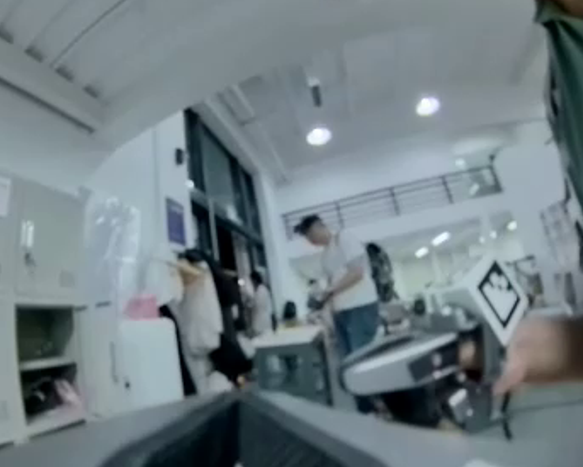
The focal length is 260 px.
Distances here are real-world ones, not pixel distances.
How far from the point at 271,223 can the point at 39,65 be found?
17.402 ft

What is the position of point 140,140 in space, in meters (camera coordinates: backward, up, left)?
(-2.055, 0.907, 1.345)

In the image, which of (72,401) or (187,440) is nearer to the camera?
(187,440)

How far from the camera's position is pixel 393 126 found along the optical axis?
6479 millimetres

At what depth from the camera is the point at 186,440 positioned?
0.189ft

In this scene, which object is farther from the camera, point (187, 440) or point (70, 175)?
point (70, 175)

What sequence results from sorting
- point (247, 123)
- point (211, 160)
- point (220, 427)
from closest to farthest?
point (220, 427), point (211, 160), point (247, 123)

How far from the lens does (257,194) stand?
6280mm

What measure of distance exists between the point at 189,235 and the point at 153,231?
1.820 feet

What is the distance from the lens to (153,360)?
3.261ft

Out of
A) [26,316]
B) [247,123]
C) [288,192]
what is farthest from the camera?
[288,192]

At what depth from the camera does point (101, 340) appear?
674 millimetres

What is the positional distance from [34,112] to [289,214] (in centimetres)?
610.1

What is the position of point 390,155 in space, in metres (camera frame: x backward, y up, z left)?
(-6.760, 2.066, -2.616)

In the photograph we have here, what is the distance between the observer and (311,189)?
6.964 m

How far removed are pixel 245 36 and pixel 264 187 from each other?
5.090m

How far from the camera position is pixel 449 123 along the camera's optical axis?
21.288 ft

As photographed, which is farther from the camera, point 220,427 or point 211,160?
point 211,160

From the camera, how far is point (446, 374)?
197 mm

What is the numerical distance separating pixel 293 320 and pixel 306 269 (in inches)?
68.15

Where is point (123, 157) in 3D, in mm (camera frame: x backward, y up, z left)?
(-1788, 670, 1336)

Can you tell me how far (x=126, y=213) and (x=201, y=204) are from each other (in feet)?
7.565

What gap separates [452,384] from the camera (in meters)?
0.209
